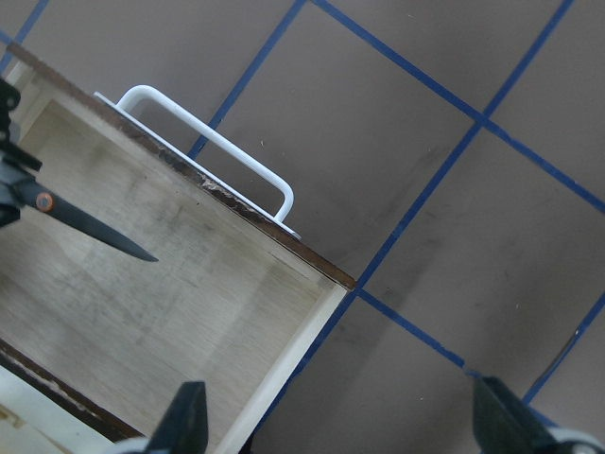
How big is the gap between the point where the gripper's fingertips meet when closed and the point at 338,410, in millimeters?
393

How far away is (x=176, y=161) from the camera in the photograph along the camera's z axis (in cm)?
33.8

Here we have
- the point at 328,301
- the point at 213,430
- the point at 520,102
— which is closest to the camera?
the point at 328,301

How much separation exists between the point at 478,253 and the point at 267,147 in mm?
271

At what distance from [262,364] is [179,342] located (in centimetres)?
7.8

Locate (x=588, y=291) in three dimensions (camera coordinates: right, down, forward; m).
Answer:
(0.322, 0.078, 0.500)

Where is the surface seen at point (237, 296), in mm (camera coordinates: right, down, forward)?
(-64, 66, 396)

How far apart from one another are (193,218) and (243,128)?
151 millimetres

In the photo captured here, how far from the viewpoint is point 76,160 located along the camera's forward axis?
1.295 ft

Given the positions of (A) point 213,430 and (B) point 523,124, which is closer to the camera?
(A) point 213,430

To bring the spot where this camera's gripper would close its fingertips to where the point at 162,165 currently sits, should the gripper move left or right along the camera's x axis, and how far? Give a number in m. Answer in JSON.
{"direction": "left", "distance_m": 0.126}

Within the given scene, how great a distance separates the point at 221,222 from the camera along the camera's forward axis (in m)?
0.397

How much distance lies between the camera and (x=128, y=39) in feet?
1.637

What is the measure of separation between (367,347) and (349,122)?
0.262 metres

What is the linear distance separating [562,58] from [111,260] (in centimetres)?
52.1

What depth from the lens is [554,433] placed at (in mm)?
511

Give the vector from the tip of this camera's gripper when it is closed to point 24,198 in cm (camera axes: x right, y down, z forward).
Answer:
(-19.0, -7.6, 11.4)

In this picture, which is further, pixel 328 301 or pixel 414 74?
pixel 414 74

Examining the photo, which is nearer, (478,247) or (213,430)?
(213,430)

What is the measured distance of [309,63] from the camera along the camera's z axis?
0.494 metres

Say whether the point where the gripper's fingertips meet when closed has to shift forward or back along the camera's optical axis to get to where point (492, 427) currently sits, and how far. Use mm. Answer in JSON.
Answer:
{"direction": "back", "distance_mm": 28}

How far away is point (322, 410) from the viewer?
0.518 meters

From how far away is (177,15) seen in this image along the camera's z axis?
19.50 inches

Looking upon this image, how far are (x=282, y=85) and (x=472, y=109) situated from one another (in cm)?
21.6

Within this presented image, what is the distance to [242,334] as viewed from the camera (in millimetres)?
395

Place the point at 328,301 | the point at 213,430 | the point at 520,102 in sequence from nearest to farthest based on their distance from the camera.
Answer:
the point at 328,301 < the point at 213,430 < the point at 520,102

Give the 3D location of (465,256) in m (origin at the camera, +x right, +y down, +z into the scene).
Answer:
(0.181, 0.037, 0.502)
